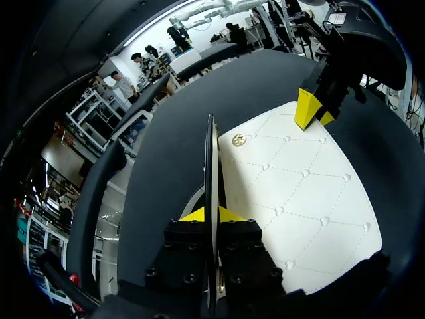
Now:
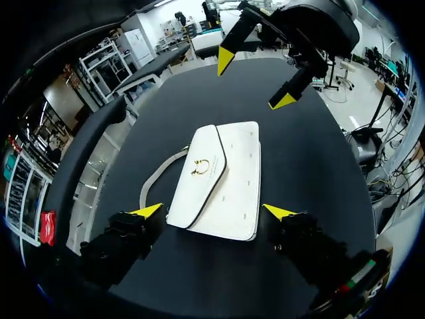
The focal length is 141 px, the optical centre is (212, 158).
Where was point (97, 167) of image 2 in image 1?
[114, 219]
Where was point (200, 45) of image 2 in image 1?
[179, 68]
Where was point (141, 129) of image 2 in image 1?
[142, 167]
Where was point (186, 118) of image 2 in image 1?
[193, 137]
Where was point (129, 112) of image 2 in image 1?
[129, 155]
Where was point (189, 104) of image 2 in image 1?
[190, 121]
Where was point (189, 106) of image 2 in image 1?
[191, 123]
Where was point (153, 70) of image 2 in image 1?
[140, 105]
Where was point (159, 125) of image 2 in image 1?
[163, 155]
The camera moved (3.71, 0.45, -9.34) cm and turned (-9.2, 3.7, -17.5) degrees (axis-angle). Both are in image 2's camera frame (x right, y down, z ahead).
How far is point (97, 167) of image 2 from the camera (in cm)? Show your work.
Match in image 1: (114, 219)
Lens distortion: too large to triangulate
Depth by eye ≈ 170.4 cm
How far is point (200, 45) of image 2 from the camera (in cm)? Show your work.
Match in image 1: (179, 68)
Lens distortion: too large to triangulate
Depth by eye ≈ 114.9 cm
